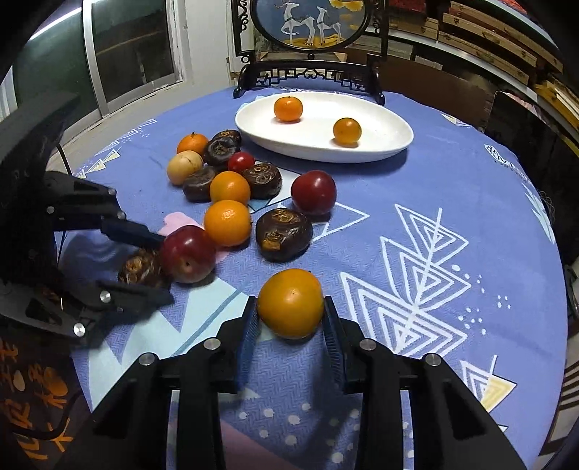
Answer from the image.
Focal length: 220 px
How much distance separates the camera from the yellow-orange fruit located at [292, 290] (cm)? 10.4cm
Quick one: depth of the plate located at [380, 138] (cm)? 28.3cm
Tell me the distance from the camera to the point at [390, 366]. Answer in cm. 6.3cm
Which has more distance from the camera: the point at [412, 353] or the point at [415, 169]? the point at [415, 169]
